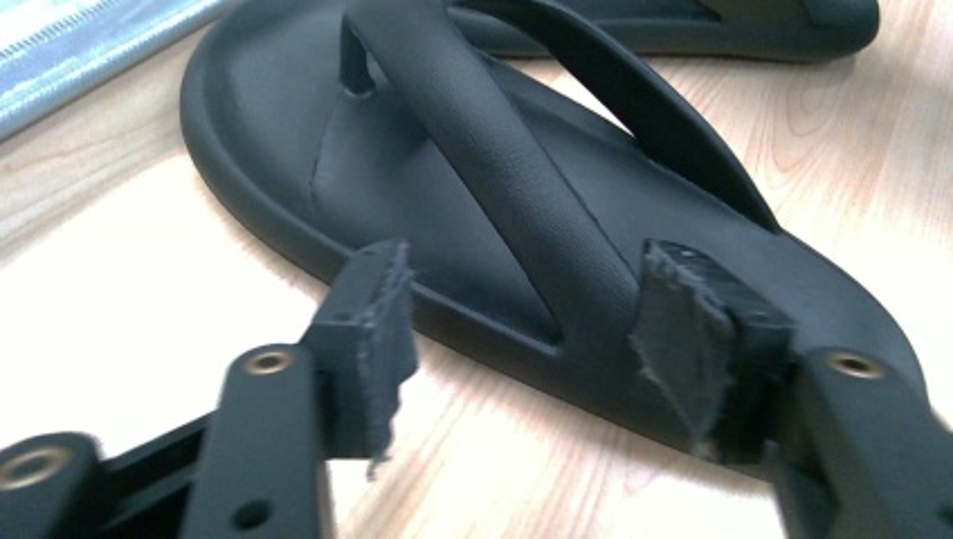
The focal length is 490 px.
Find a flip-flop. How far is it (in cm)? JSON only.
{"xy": [790, 30], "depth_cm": 25.8}
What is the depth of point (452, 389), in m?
0.16
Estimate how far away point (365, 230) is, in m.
0.16
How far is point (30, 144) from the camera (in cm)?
16.5
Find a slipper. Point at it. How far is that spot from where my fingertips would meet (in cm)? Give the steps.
Where the fingertips would meet: at (520, 278), depth ≈ 11.2 cm
Slipper: at (616, 279), depth ≈ 13.2 cm
Forward = object depth - fingertip depth = 13.2 - 11.2 = 2.0 cm
Right of the fingertips ≈ 2.8 cm
Down from the fingertips ≈ 0.1 cm
Straight-line distance = √(forward² + right² + down²) = √(2.0² + 2.8² + 0.1²) = 3.4 cm
